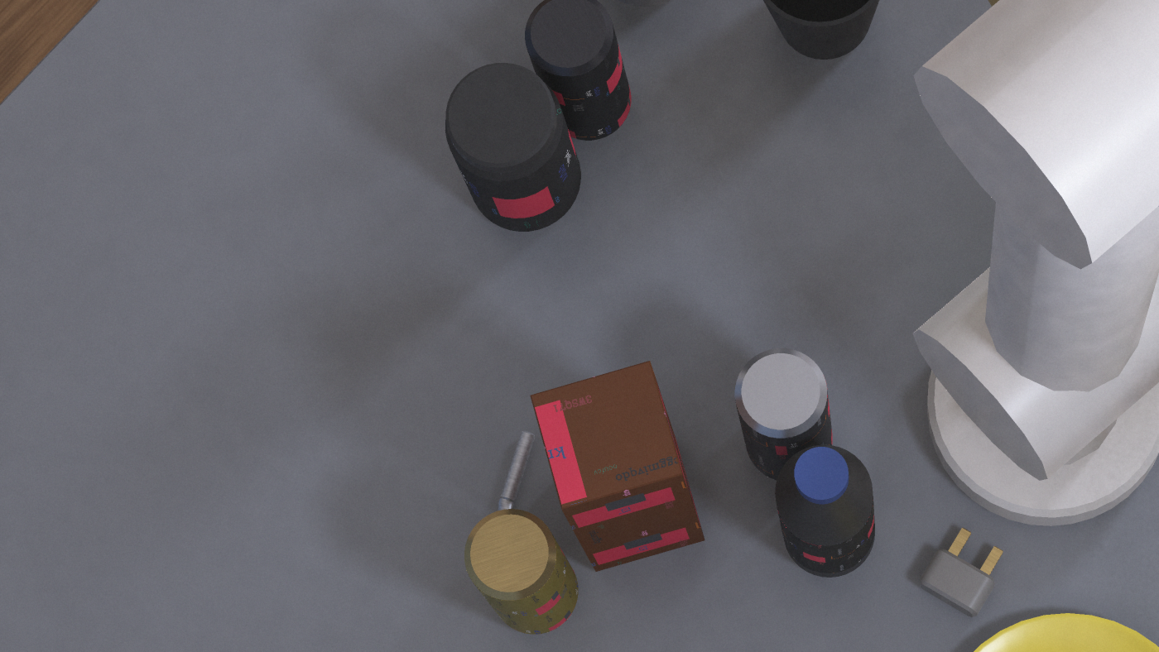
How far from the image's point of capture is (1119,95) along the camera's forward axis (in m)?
1.292

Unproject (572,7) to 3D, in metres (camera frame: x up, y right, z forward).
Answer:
(0.189, -0.004, 1.909)

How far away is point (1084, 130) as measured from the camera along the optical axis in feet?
4.234

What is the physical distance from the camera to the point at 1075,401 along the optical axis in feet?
5.669

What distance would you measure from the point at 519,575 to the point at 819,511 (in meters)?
0.175

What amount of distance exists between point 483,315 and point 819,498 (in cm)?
31.7

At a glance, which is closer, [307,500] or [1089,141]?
[1089,141]

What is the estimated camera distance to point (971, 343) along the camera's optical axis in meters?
1.729

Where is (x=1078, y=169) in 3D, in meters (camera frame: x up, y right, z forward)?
(0.063, 0.200, 1.292)

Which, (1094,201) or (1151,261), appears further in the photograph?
(1151,261)

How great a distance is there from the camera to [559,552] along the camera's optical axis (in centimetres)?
185.0

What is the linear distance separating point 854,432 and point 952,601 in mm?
124

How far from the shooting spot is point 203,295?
2.029 meters

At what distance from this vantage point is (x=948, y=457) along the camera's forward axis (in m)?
1.922

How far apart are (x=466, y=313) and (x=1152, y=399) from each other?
0.425 meters

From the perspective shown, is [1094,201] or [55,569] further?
[55,569]

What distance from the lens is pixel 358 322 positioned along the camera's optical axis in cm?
201.4
